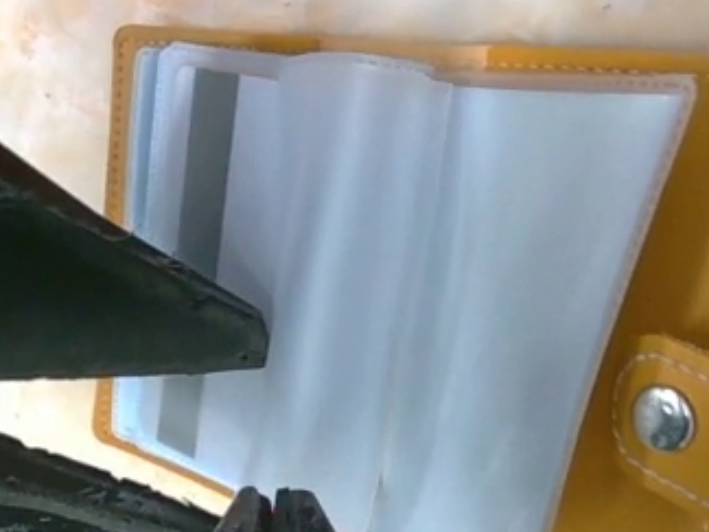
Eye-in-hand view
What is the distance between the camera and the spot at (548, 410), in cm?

approximately 15.1 centimetres

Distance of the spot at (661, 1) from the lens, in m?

approximately 0.159 metres

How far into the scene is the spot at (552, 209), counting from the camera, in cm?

approximately 14.9 centimetres

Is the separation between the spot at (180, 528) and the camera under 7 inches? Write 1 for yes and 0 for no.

1

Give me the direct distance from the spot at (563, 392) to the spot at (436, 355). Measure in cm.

approximately 2.5 centimetres

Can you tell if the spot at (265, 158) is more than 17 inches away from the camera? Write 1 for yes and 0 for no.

0

